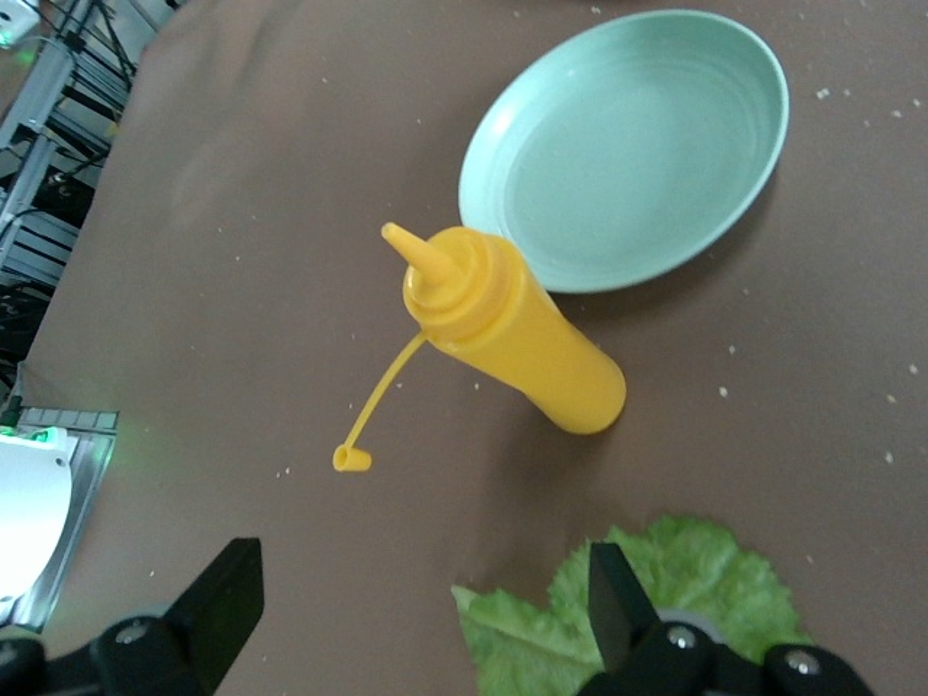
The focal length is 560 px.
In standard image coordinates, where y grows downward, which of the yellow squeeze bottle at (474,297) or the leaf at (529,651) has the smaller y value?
the yellow squeeze bottle
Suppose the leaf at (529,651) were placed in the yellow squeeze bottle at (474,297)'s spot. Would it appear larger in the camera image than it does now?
yes
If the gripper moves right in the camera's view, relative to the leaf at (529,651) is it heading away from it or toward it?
toward it
